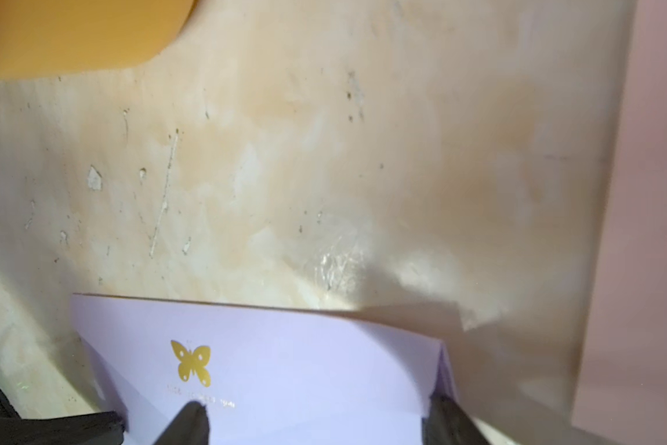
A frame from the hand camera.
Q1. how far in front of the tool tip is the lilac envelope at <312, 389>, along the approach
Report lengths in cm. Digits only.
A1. 2.7

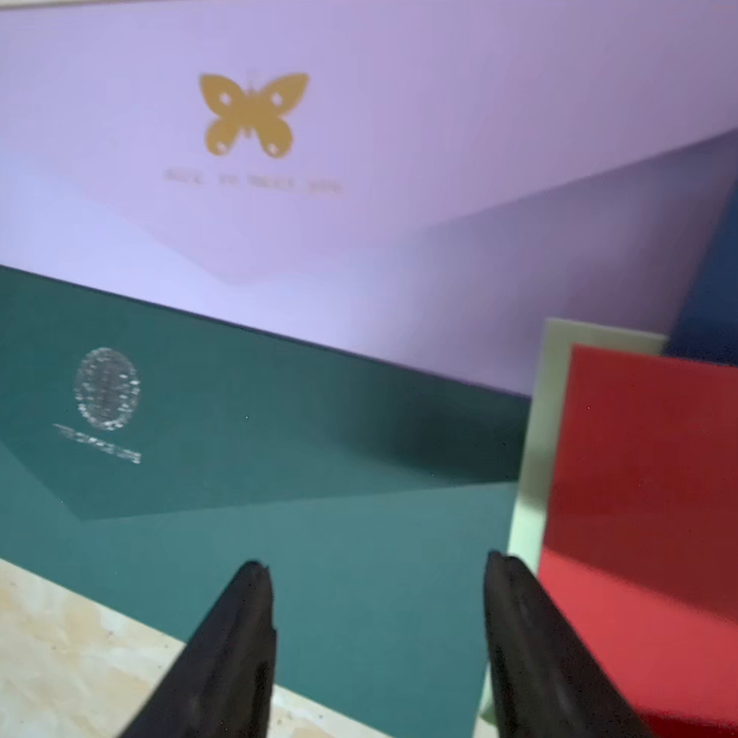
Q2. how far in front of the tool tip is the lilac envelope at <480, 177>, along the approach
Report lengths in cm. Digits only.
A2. 4.1

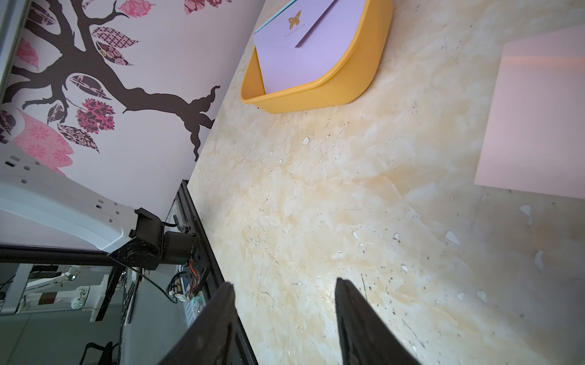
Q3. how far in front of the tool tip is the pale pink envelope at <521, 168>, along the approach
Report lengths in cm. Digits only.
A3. 6.4

